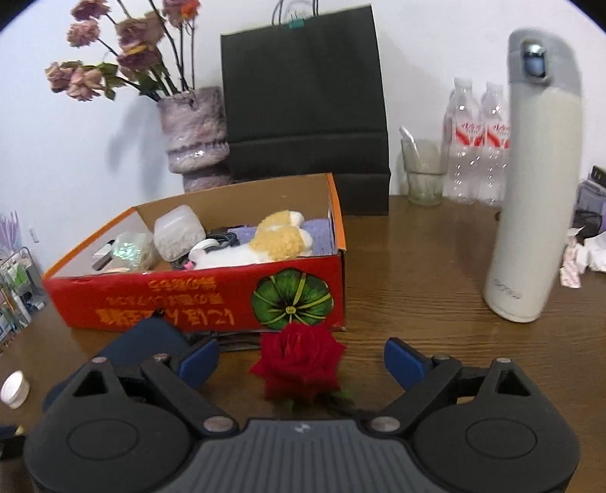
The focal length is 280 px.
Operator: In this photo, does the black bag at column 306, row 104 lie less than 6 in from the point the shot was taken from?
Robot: no
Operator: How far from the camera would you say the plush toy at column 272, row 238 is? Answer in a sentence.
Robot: From the viewpoint of this photo, the plush toy at column 272, row 238 is 9.6 in away.
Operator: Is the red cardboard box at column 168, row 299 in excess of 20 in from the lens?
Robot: no
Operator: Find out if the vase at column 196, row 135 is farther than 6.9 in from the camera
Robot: yes
